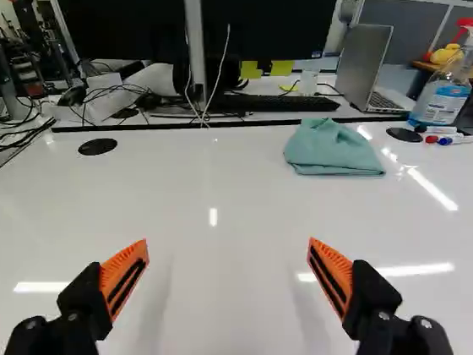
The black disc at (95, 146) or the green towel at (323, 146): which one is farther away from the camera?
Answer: the black disc
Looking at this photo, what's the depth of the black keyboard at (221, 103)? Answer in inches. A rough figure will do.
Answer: ~26 inches
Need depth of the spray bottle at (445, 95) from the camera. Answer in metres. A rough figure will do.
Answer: ~0.52 metres
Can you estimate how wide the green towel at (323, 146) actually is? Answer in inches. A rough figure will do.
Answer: ~8 inches
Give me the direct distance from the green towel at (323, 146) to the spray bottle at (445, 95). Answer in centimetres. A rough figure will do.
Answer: ~43 centimetres
